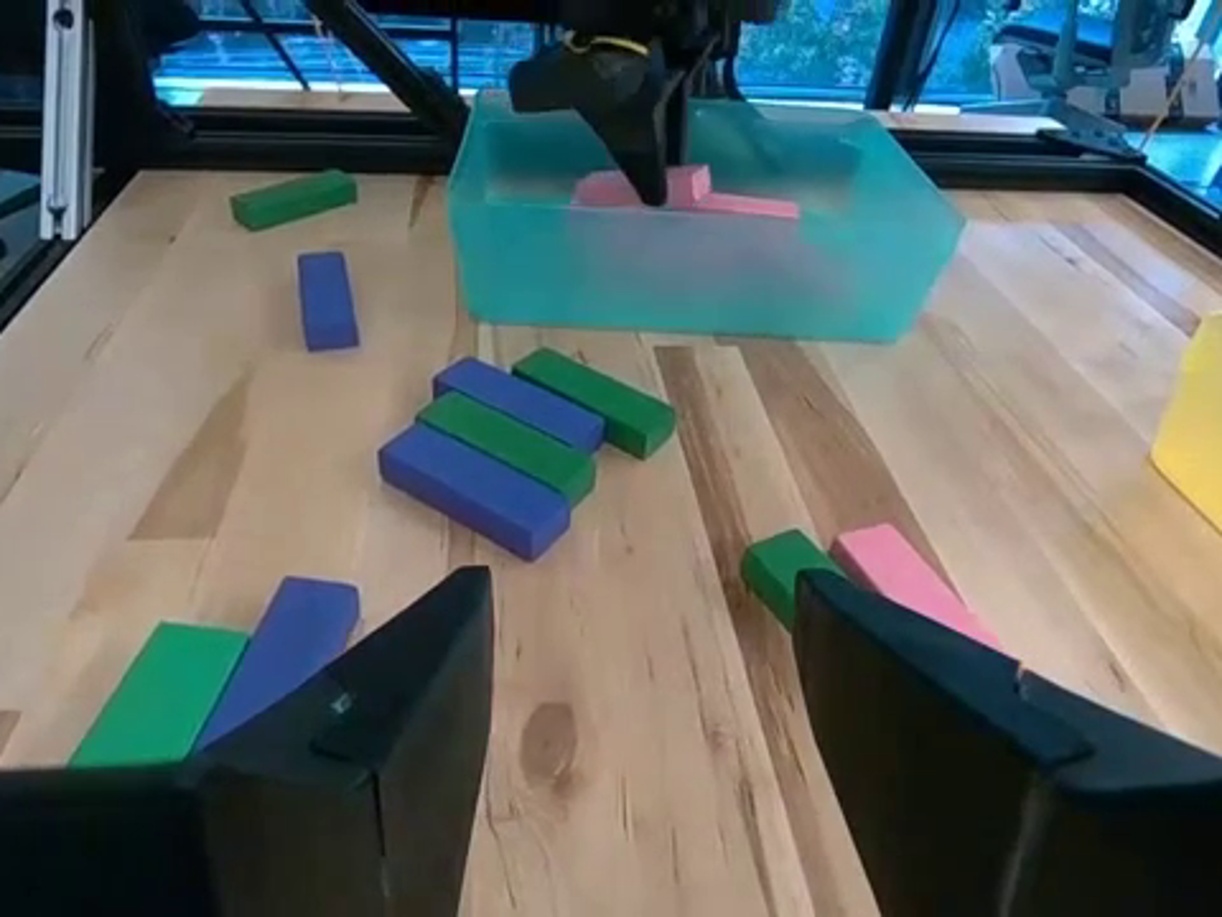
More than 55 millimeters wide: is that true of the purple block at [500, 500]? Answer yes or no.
no

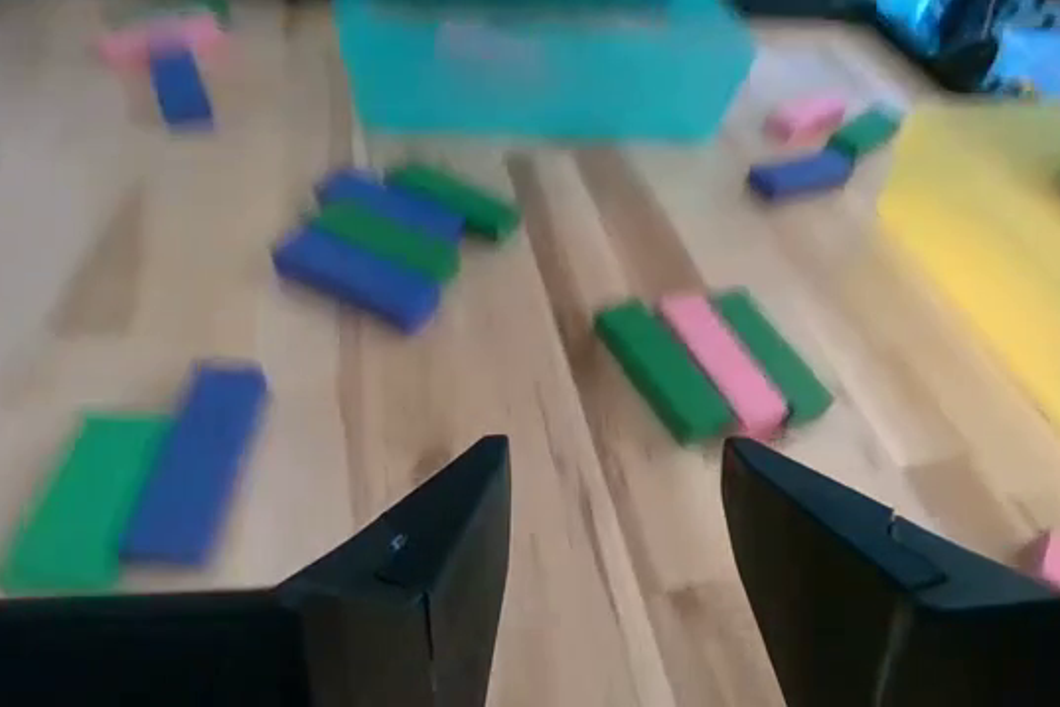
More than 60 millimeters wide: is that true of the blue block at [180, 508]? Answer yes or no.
no

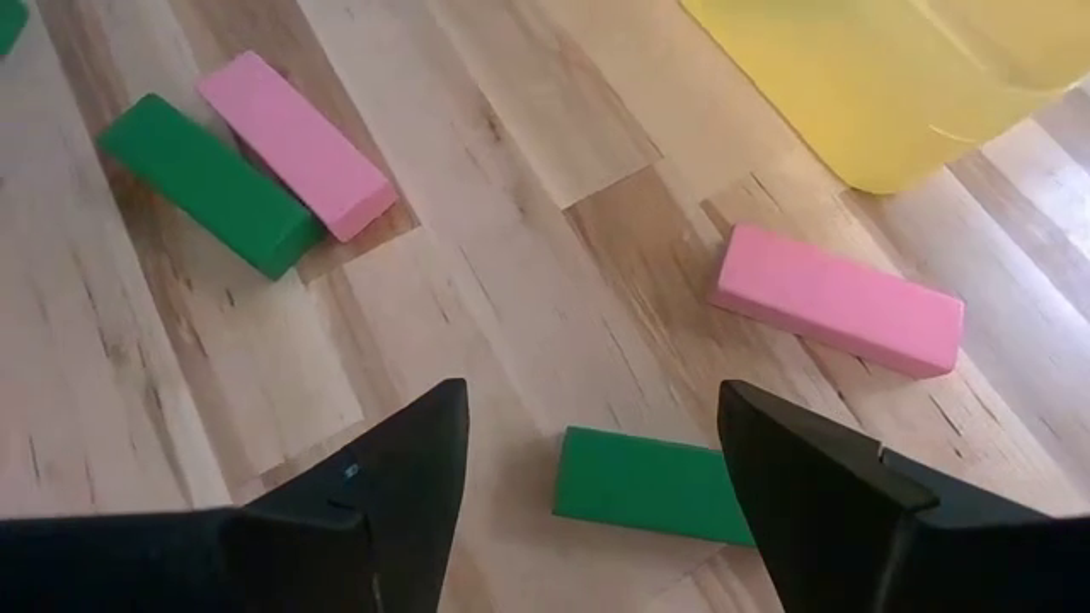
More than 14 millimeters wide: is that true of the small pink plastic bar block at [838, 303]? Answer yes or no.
yes

